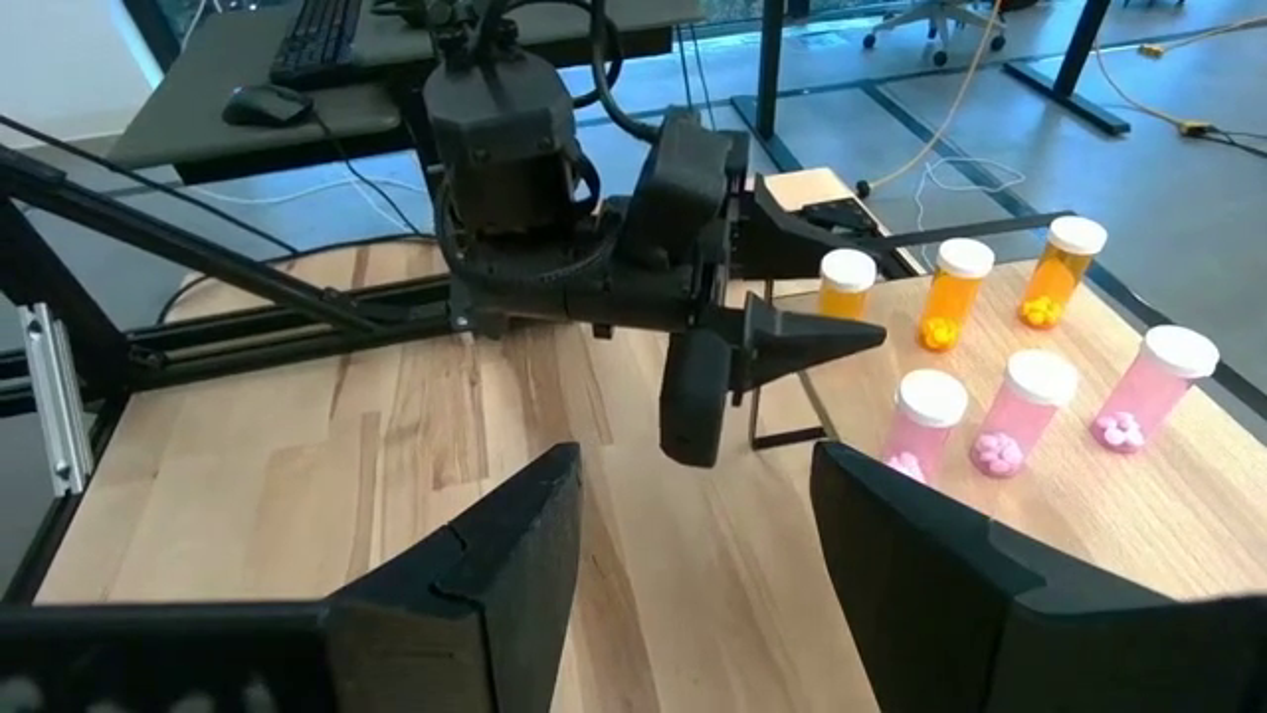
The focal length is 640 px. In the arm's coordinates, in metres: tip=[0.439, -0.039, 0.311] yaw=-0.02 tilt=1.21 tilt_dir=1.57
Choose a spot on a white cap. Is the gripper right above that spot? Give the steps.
White cap: at (1184, 353)
Going straight down, the gripper lands: below the picture
Offset right in the picture ≈ 0.215 m
Offset up in the picture ≈ 0.137 m
Picture right, in the arm's axes = (cos(yaw), sin(yaw)) = (cos(-0.02), sin(-0.02)) = (1.000, -0.020)
Picture up, in the arm's axes = (-sin(yaw), cos(yaw)) = (0.020, 1.000)
Move = offset right × picture right + offset up × picture up = 0.215 × (1.000, -0.020) + 0.137 × (0.020, 1.000) = (0.218, 0.133) m
Goal = tip + move = (0.439, -0.039) + (0.218, 0.133) = (0.657, 0.094) m
Length of the move = √(0.218² + 0.133²) = 0.255 m
Lined up (within 0.02 m)? 0.255 ≥ 0.02, so no
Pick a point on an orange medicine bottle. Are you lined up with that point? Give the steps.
Orange medicine bottle: at (965, 256)
Going straight down, the gripper lands: below the picture
Offset right in the picture ≈ 0.147 m
Offset up in the picture ≈ 0.211 m
Picture right, in the arm's axes = (cos(yaw), sin(yaw)) = (cos(-0.02), sin(-0.02)) = (1.000, -0.020)
Picture up, in the arm's axes = (-sin(yaw), cos(yaw)) = (0.020, 1.000)
Move = offset right × picture right + offset up × picture up = 0.147 × (1.000, -0.020) + 0.211 × (0.020, 1.000) = (0.151, 0.208) m
Goal = tip + move = (0.439, -0.039) + (0.151, 0.208) = (0.590, 0.169) m
Length of the move = √(0.151² + 0.208²) = 0.257 m
Lined up (within 0.02 m)? 0.257 ≥ 0.02, so no
